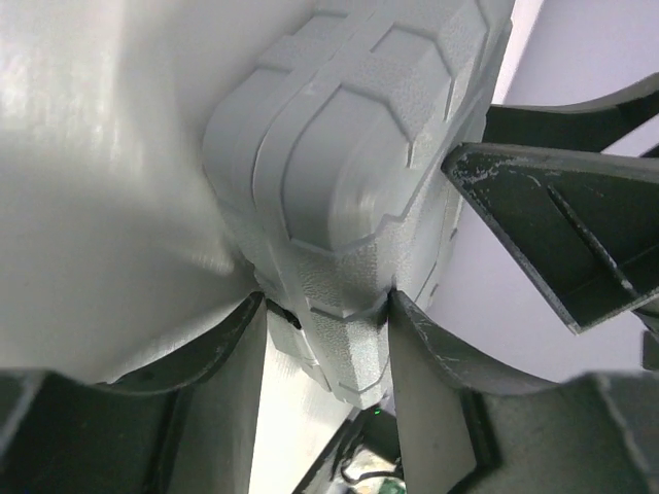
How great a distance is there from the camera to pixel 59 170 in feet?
0.251

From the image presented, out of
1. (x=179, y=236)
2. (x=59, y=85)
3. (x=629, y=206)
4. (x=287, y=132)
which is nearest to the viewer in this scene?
(x=59, y=85)

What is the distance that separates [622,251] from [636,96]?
0.109 meters

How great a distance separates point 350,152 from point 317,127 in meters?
0.011

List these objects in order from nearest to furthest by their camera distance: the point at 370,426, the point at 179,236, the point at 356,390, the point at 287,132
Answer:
the point at 287,132
the point at 179,236
the point at 356,390
the point at 370,426

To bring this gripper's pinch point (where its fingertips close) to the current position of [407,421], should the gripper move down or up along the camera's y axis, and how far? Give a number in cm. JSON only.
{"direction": "down", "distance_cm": 2.6}

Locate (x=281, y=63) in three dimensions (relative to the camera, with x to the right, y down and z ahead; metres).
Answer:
(-0.013, -0.048, 0.103)

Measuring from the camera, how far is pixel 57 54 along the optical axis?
0.068 m

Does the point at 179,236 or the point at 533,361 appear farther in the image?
the point at 533,361

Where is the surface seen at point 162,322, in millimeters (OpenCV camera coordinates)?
(-51, 22, 120)

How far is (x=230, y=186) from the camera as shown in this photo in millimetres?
102

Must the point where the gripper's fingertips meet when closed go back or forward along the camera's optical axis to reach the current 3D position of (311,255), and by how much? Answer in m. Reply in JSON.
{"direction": "back", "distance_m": 0.043}

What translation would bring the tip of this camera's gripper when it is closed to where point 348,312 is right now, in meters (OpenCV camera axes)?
(0.007, 0.002, -0.025)

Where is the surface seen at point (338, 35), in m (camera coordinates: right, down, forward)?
(0.001, -0.057, 0.106)

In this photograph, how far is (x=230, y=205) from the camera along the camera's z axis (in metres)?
0.109

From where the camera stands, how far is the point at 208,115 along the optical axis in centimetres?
10.4

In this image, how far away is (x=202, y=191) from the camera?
0.113 m

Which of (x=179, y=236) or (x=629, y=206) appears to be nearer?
(x=179, y=236)

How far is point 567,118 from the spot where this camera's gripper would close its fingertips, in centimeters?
16.4

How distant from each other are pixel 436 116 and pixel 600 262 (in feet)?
0.309

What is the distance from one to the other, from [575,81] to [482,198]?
68.3 cm

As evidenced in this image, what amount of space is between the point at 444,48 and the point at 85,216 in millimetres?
96

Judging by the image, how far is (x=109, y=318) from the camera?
0.333 ft

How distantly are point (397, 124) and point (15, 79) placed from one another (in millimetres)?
74

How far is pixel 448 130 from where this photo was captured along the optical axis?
0.411 ft

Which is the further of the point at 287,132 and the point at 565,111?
the point at 565,111

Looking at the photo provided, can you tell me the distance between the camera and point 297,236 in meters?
0.102
